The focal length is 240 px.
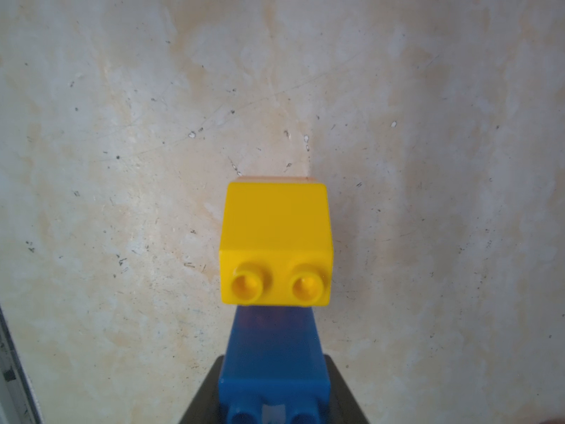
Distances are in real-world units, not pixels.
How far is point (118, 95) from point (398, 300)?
0.257m

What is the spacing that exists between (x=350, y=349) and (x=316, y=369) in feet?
0.565

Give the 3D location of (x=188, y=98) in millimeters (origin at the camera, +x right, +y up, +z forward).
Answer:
(-62, 69, 156)

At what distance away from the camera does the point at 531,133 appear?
18.6cm

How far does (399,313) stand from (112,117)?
0.869ft

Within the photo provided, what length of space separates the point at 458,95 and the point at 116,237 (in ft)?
0.870

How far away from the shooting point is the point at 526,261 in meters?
0.214

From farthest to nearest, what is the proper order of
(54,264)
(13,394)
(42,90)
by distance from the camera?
(13,394), (54,264), (42,90)

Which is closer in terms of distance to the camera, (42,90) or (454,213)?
(42,90)

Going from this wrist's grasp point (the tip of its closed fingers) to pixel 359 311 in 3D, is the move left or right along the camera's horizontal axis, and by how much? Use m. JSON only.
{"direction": "right", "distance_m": 0.070}

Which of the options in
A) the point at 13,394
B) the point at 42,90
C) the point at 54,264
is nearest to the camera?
the point at 42,90

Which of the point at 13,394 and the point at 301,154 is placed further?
the point at 13,394

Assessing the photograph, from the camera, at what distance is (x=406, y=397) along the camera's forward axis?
0.238 m

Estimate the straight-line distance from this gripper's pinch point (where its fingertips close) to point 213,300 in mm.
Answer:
114

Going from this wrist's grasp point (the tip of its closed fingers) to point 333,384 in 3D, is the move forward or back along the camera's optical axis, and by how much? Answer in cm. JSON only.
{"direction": "back", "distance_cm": 1.9}

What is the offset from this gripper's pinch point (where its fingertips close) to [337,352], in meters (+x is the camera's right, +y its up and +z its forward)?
(0.053, -0.066, 0.123)

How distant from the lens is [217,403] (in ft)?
0.222

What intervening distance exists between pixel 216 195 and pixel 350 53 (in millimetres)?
126

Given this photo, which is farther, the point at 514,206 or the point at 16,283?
the point at 514,206

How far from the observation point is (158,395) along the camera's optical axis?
0.210m

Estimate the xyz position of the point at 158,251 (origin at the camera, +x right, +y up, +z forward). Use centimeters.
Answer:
(-9.5, -2.8, 17.8)

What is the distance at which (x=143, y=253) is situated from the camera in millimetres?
177

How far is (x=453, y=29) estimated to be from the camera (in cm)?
16.4

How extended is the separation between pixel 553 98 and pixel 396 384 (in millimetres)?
256

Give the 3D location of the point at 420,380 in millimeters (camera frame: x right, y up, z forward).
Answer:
(136, -156, 234)

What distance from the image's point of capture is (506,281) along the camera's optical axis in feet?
0.709

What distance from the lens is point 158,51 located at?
14.8 centimetres
